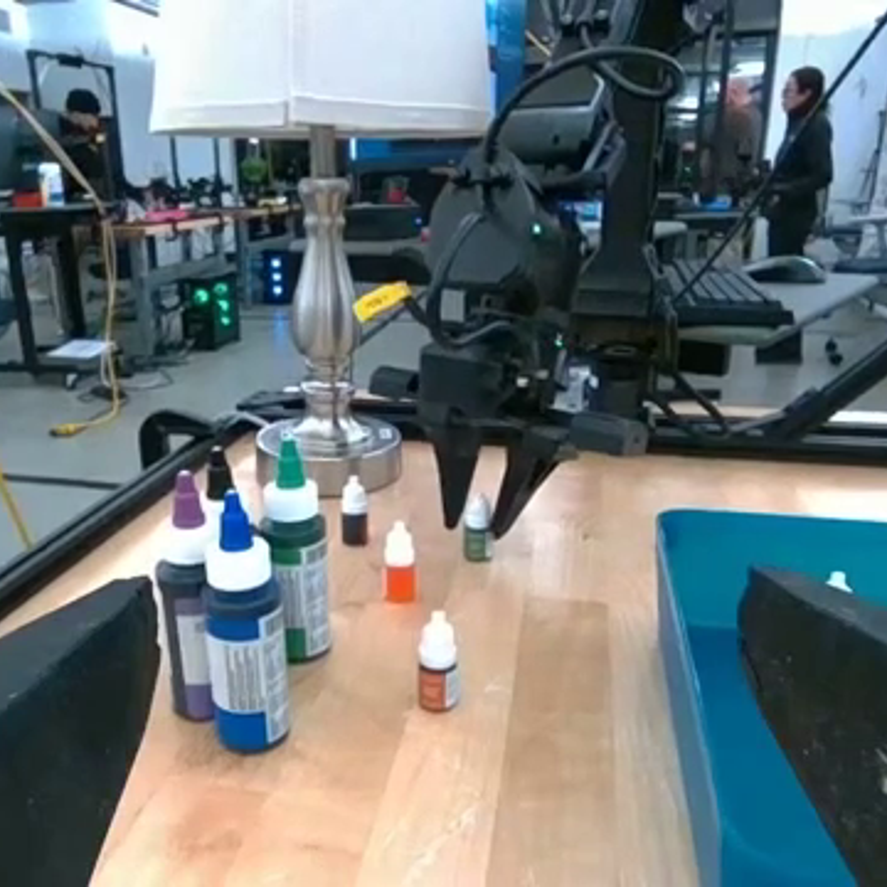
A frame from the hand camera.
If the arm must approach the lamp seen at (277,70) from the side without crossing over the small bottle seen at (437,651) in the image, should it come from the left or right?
left
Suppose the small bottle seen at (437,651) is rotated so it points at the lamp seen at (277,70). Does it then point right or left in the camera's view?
left
